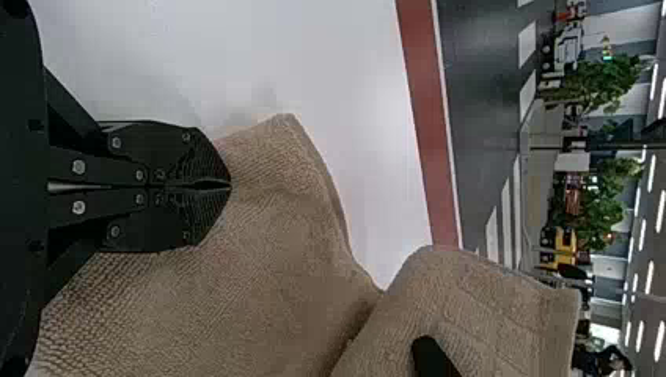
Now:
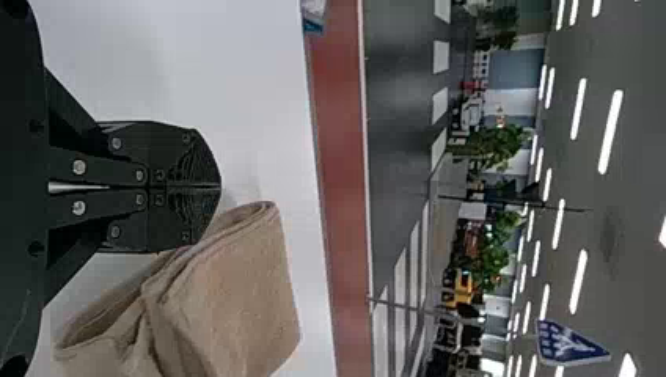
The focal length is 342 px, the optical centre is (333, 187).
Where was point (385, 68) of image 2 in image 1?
[460, 5]
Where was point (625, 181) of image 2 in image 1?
out of view
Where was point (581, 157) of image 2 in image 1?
out of view
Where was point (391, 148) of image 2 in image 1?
[473, 98]
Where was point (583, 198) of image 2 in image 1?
out of view
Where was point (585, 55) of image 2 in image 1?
out of view
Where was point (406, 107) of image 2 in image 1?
[487, 50]
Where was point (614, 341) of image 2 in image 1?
out of view
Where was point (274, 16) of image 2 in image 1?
out of view
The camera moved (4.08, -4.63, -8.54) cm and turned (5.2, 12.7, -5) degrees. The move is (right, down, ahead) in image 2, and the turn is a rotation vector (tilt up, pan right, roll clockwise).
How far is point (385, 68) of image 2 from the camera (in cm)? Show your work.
In image 1: (460, 5)
Lens distortion: small
With the camera's turn undone = (460, 5) rotated by (-5.2, -12.7, 5) degrees = (388, 59)
Disparity in y = 59 - 68 = -9 px, too small to triangulate
Depth ≈ 356.2 cm
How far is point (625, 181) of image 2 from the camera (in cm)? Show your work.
In image 1: out of view, so can't triangulate
Depth ≈ 440.6 cm
